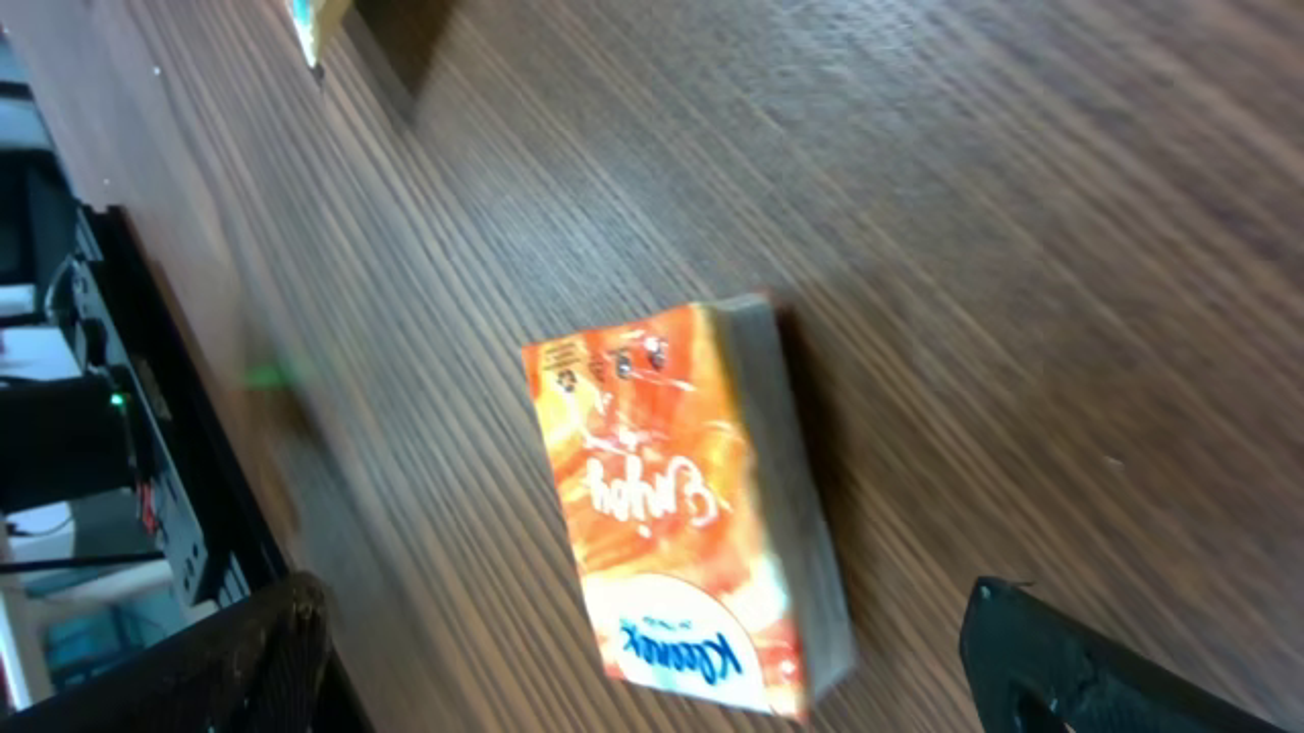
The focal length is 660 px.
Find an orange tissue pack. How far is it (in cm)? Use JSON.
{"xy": [659, 389], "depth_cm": 11.5}
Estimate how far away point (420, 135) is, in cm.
19.7
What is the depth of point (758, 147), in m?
0.128
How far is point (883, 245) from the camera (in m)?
0.116
